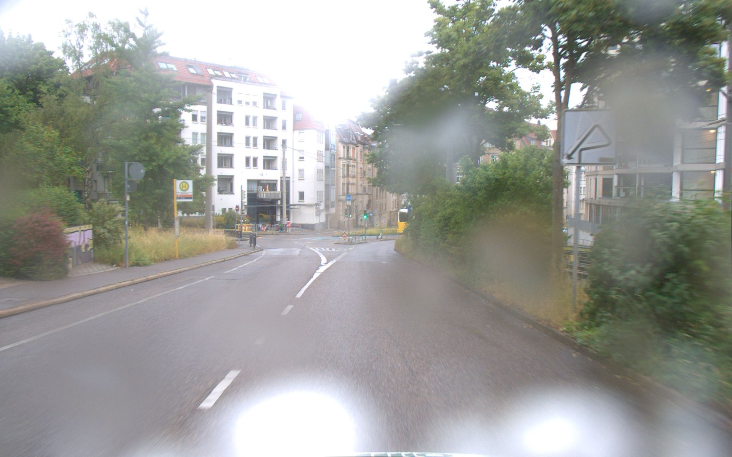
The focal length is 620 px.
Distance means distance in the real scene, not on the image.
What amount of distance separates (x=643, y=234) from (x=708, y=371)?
1598 mm

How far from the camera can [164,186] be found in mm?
36644

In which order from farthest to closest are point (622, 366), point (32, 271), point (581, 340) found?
point (32, 271) > point (581, 340) > point (622, 366)

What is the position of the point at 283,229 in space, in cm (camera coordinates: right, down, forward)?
(-1064, 51, 7431)

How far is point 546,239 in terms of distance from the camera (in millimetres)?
14401

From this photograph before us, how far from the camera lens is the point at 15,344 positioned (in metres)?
8.62

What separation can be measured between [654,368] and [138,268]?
19.7 metres

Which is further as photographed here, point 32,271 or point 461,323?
point 32,271

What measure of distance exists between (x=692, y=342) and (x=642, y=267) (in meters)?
1.08

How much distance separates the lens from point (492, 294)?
45.1ft

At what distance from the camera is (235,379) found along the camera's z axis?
6368 millimetres

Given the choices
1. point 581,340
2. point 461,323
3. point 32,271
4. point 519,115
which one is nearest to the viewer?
point 581,340

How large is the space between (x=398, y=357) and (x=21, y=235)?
492 inches

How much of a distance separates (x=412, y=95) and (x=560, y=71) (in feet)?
34.8

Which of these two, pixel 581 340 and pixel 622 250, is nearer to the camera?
pixel 622 250

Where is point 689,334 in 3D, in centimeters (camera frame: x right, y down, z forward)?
(366, 121, 711)

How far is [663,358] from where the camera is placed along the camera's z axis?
648 centimetres

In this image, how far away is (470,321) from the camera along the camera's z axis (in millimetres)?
10814

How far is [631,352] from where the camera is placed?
6907 millimetres

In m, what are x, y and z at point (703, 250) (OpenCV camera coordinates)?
(3.50, 0.25, 6.50)

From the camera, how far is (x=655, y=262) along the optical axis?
694 centimetres

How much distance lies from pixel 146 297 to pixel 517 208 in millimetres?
9021

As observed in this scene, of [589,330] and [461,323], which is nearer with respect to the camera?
[589,330]
